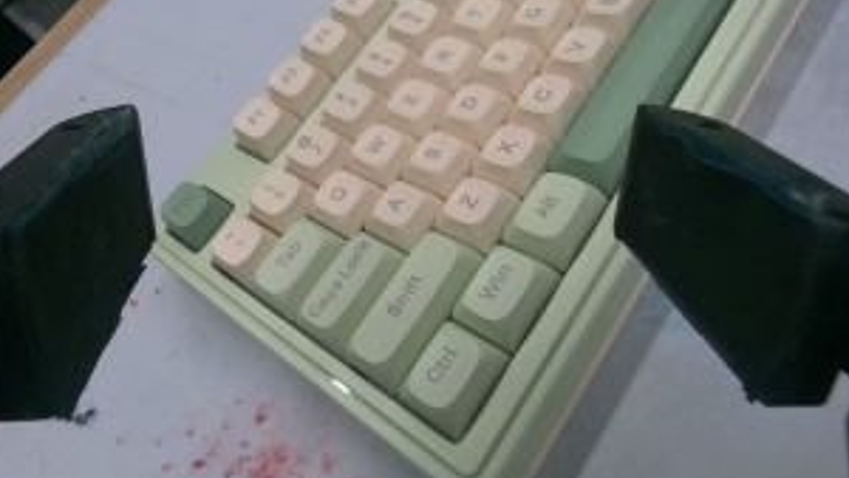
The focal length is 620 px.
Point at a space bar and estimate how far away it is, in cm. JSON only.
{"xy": [660, 55], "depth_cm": 16.3}
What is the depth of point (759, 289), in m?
0.075
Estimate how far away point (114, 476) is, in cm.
19.8
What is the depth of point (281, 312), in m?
0.172
